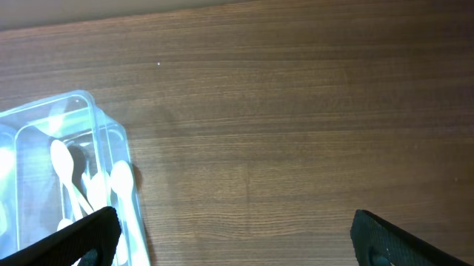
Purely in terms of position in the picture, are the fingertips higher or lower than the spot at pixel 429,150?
lower
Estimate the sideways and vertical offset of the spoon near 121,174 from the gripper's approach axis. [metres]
left 0.164, down 0.126
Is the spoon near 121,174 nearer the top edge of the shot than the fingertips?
yes
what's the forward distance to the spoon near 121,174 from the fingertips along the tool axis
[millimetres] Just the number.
213
